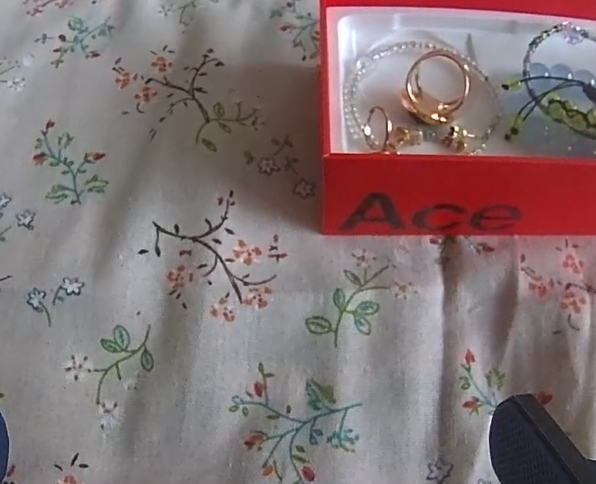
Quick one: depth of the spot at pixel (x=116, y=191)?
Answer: 233 millimeters
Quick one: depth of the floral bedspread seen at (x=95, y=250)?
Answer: 219 millimeters
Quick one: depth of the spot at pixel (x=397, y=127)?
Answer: 211 millimeters
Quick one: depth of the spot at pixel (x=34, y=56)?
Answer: 273 millimeters
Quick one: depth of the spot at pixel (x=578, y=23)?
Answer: 224 millimeters
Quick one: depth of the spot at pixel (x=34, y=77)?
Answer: 266 millimeters
